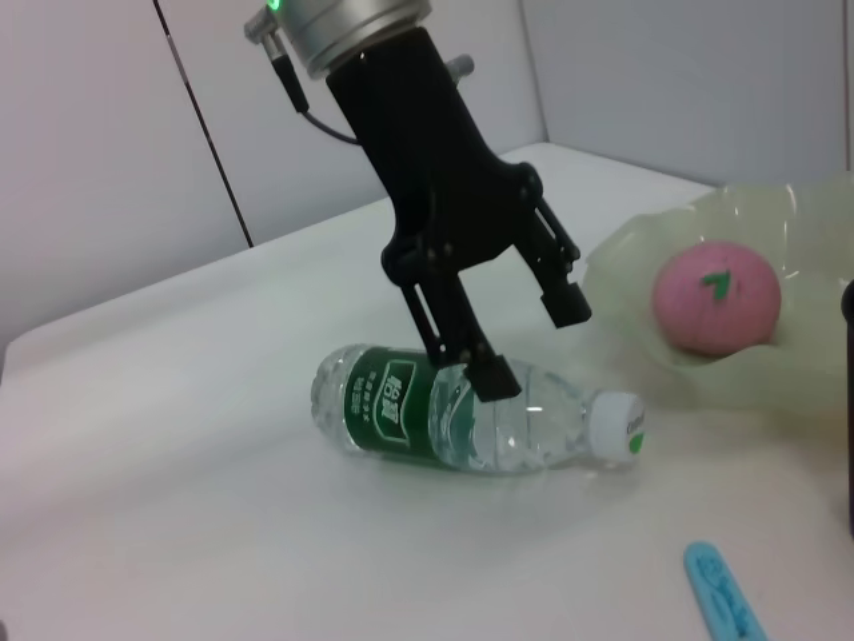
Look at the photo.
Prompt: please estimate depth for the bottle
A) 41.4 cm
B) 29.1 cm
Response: A

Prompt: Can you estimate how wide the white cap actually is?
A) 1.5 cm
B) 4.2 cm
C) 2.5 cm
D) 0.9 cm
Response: C

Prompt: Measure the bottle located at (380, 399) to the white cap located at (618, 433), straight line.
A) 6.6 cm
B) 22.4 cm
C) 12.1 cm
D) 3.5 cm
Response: C

